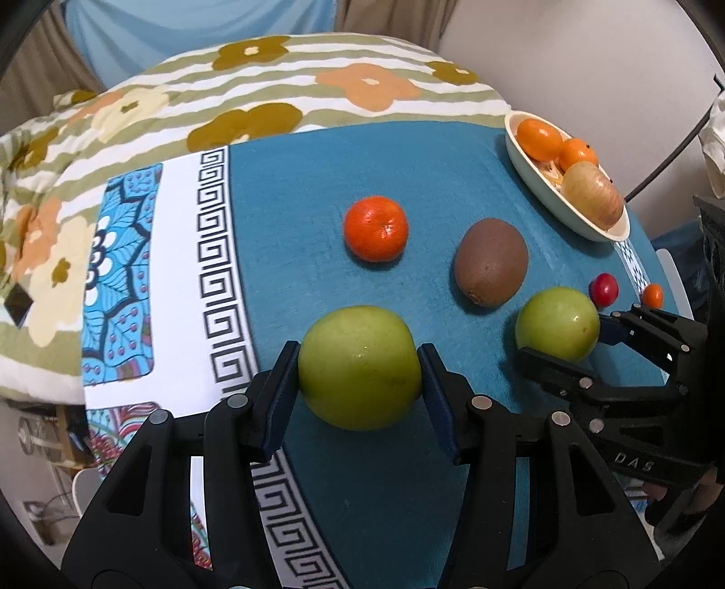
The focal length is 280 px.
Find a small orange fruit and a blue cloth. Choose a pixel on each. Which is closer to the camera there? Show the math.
Small orange fruit: pixel (376, 224), depth ~ 14.8 cm
Blue cloth: pixel (384, 495), depth ~ 11.2 cm
Compare the depths: 11.2 < 14.8
Answer: blue cloth
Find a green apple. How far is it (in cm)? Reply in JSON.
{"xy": [358, 359], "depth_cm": 9.0}
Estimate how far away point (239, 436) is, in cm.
6.2
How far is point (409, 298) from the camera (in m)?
0.16
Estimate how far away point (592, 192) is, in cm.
17.4
